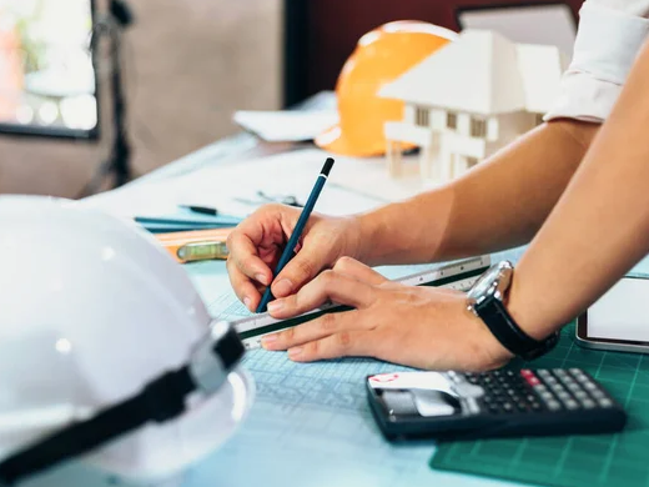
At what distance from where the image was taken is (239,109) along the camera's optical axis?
3102 millimetres

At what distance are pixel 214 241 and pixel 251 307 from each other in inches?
8.3

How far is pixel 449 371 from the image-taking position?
0.70m

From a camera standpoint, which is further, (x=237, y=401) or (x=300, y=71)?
(x=300, y=71)

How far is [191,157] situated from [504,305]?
3.59 feet

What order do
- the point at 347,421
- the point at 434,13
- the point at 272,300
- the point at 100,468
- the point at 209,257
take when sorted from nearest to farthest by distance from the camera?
1. the point at 100,468
2. the point at 347,421
3. the point at 272,300
4. the point at 209,257
5. the point at 434,13

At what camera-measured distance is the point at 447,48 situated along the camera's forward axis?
137cm

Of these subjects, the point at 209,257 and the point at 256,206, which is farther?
the point at 256,206

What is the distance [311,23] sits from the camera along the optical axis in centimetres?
294

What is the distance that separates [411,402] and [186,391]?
234 millimetres

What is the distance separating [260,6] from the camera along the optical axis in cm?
292

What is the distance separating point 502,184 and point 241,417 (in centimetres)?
57

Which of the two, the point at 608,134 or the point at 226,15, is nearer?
the point at 608,134

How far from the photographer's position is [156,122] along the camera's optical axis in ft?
10.5

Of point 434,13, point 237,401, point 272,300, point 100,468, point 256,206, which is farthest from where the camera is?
point 434,13

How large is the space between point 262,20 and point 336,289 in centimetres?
232

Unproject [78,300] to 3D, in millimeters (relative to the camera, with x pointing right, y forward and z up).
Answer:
(-145, 468, -34)

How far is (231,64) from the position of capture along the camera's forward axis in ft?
9.98

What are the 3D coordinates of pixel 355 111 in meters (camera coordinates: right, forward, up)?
(0.06, 1.59, 0.26)

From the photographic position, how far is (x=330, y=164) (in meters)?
0.91

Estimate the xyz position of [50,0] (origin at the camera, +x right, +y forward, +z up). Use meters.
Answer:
(-1.14, 3.29, 1.01)

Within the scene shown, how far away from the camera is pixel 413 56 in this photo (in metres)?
1.58

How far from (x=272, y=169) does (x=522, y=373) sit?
920mm
